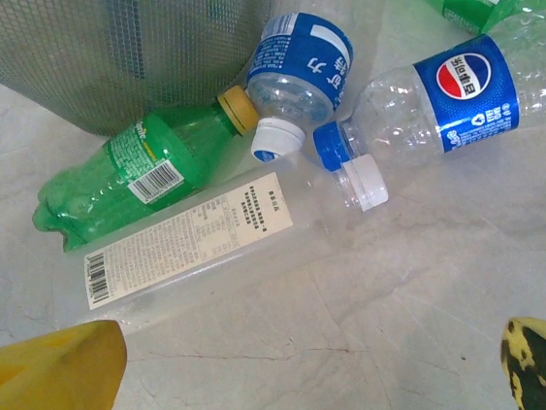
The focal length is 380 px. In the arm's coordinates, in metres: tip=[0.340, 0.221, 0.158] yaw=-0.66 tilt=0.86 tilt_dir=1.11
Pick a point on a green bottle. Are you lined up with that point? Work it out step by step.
Green bottle: at (165, 157)
Where the gripper would land if lowered vertically: (368, 343)
Error right in the image ≈ -0.110 m
Error up in the image ≈ 0.108 m
Image right, in the arm's axes = (cos(yaw), sin(yaw)) = (cos(-0.66), sin(-0.66)) = (0.790, -0.613)
Image up, in the arm's axes = (-sin(yaw), cos(yaw)) = (0.613, 0.790)
Move = error right × image right + error up × image up = -0.110 × (0.790, -0.613) + 0.108 × (0.613, 0.790) = (-0.021, 0.153) m
Goal = tip + move = (0.340, 0.221) + (-0.021, 0.153) = (0.319, 0.374) m
Length of the move = √((-0.021)² + 0.153²) = 0.154 m
Lined up (within 0.02 m)? 0.154 ≥ 0.02, so no
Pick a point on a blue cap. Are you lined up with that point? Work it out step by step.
Blue cap: at (333, 151)
Where the gripper would land if lowered vertically: (368, 343)
Error right in the image ≈ -0.010 m
Error up in the image ≈ 0.110 m
Image right, in the arm's axes = (cos(yaw), sin(yaw)) = (cos(-0.66), sin(-0.66)) = (0.790, -0.613)
Image up, in the arm's axes = (-sin(yaw), cos(yaw)) = (0.613, 0.790)
Move = error right × image right + error up × image up = -0.010 × (0.790, -0.613) + 0.110 × (0.613, 0.790) = (0.060, 0.093) m
Goal = tip + move = (0.340, 0.221) + (0.060, 0.093) = (0.400, 0.314) m
Length of the move = √(0.060² + 0.093²) = 0.111 m
Lined up (within 0.02 m)? 0.111 ≥ 0.02, so no
